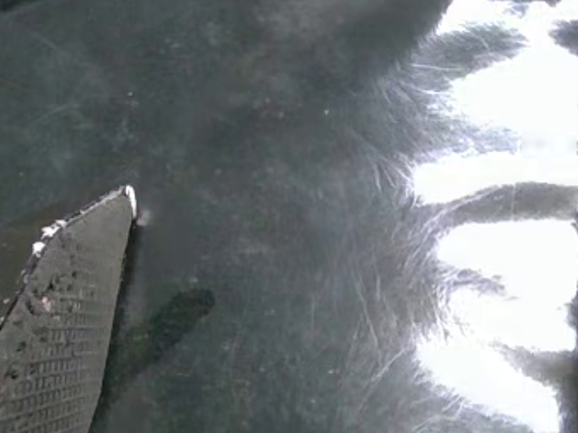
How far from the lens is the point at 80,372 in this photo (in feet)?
0.269

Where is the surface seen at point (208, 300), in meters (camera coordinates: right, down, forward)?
(-0.012, 0.013, 0.103)

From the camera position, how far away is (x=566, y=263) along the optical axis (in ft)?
0.334

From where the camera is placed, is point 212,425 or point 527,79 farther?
point 527,79

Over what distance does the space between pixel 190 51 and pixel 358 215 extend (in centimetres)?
4.6

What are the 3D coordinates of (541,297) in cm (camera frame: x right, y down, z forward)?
(3.7, 1.2, 10.0)

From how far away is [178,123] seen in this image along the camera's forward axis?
0.117m

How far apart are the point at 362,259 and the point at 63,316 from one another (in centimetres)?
4.5

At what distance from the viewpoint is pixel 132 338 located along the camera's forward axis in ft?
0.331

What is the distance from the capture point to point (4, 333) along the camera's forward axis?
65 millimetres

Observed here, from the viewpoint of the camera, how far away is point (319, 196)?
0.109 metres

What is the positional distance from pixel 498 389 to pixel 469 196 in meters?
0.030

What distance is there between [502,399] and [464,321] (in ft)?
0.038

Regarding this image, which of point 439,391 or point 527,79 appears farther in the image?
point 527,79

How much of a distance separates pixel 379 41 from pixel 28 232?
71mm

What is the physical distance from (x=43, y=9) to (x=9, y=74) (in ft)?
0.055

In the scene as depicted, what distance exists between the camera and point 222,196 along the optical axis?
0.110 m

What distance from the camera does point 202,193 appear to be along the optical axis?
11.0cm

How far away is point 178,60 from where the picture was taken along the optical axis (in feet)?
0.404

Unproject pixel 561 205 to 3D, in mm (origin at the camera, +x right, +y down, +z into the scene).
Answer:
(43, -2, 106)
